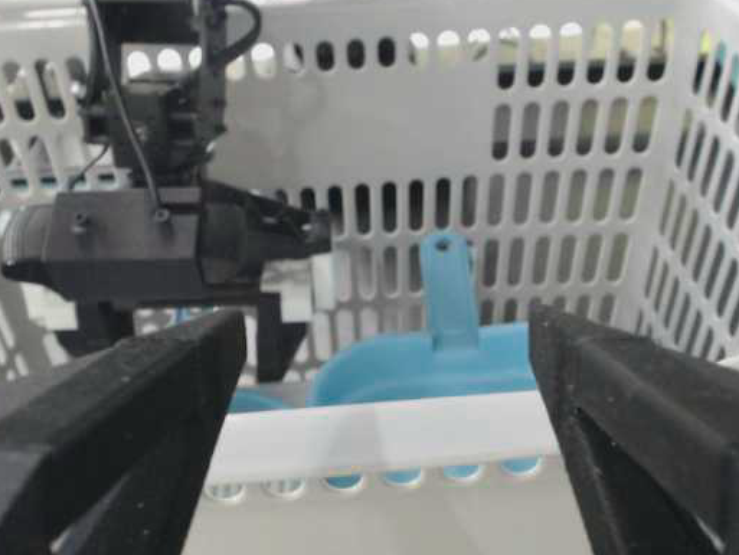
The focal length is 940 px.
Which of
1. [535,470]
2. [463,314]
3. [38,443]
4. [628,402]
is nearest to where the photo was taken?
[38,443]

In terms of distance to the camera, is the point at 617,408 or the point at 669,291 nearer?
the point at 617,408

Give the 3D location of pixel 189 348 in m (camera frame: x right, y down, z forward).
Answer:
(-0.025, 0.010, 0.132)

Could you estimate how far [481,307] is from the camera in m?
0.522

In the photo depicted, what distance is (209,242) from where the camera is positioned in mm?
346

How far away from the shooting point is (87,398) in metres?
0.104

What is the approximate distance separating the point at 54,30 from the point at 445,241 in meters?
0.206

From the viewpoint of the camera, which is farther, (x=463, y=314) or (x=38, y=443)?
(x=463, y=314)

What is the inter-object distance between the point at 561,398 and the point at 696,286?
1.067ft

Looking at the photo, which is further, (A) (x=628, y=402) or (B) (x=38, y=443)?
(A) (x=628, y=402)

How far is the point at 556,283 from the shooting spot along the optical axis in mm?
505

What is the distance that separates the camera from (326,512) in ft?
0.779

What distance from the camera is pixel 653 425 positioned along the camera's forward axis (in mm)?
111

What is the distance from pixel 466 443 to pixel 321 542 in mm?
64

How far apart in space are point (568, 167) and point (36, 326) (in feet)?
0.969

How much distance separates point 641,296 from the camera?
49.9 centimetres

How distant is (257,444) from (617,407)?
10.3cm

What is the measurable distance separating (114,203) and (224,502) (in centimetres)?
15.0

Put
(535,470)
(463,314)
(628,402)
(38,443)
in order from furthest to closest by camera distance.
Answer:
(463,314) → (535,470) → (628,402) → (38,443)

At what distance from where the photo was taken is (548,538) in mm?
252

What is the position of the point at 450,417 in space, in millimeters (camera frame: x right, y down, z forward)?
(18, 31, 209)

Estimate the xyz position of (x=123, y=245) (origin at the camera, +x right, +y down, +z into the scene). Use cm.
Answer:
(-8.9, -1.1, 33.8)

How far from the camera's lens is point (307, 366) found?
1.691ft
